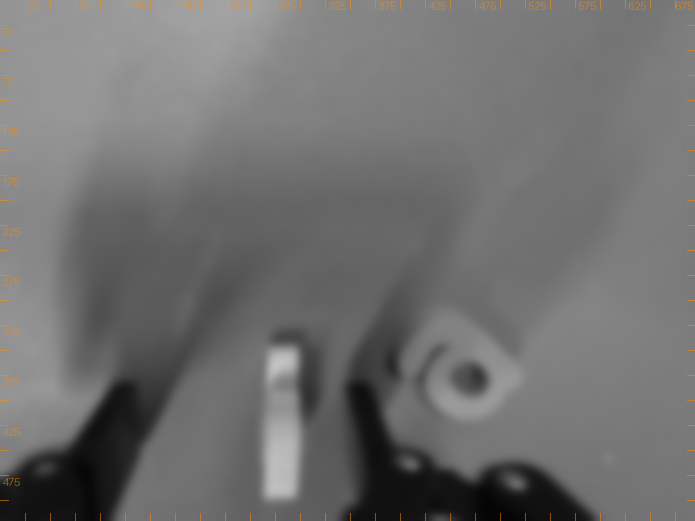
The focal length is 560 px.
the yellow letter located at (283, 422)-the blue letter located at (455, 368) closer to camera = yellow letter
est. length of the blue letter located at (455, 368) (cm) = 3.5
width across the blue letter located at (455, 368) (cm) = 2.3
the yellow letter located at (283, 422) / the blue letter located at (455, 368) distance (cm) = 5.4
